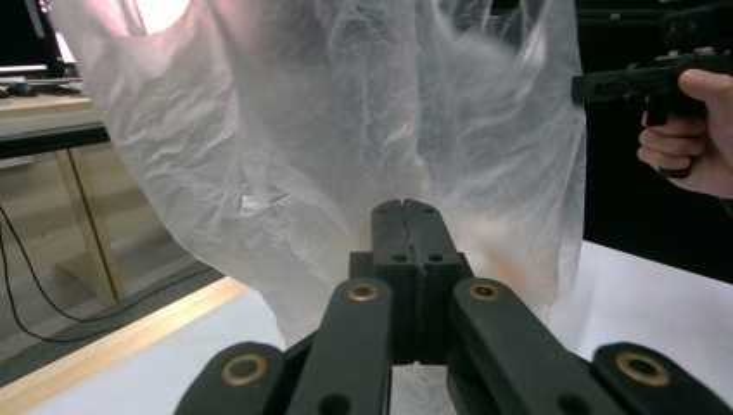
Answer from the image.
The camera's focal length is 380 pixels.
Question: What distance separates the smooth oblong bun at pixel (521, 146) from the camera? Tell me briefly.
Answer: No smooth oblong bun in view, so I can't say.

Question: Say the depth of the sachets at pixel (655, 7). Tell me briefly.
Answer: I'd need a view that shows the sachets, and this one doesn't.

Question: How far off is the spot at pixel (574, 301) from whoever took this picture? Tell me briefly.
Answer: About 46.1cm from the camera.

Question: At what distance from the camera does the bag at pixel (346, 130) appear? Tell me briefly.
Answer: 14.7cm, roughly.

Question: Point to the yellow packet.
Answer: I don't see a yellow packet.

